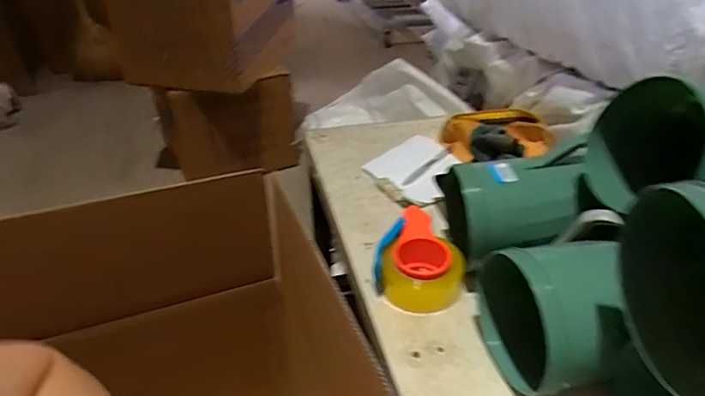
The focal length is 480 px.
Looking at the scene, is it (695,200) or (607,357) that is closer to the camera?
(695,200)

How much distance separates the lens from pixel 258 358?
1151mm

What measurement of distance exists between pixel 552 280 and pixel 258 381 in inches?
33.77

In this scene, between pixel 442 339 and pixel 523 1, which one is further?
pixel 523 1

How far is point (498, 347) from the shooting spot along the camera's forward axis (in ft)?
1.851

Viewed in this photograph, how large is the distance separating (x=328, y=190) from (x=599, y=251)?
21.02 inches

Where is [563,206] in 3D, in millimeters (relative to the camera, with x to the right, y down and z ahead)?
(278, 11, 636)

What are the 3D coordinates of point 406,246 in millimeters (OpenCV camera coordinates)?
(79, 72, 713)

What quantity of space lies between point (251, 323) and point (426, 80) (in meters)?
0.823

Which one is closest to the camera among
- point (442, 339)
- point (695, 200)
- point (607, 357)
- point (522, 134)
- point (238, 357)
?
point (695, 200)

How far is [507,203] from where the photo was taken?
0.645m

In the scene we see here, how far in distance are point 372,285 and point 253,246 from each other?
2.008 ft

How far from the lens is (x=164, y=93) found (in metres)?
2.569

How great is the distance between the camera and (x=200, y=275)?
1.302 metres

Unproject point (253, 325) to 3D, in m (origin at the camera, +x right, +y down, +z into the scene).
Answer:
(-0.226, 0.291, 1.099)

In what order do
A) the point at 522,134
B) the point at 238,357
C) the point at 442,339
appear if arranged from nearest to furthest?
the point at 442,339, the point at 522,134, the point at 238,357

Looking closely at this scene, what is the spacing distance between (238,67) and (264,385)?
5.173 feet

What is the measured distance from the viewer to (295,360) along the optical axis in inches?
45.79

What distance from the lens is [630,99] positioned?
55.6 centimetres

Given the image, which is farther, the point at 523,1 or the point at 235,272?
the point at 235,272

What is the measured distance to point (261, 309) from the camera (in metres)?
1.079

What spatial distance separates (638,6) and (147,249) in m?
1.125

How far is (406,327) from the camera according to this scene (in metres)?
0.657
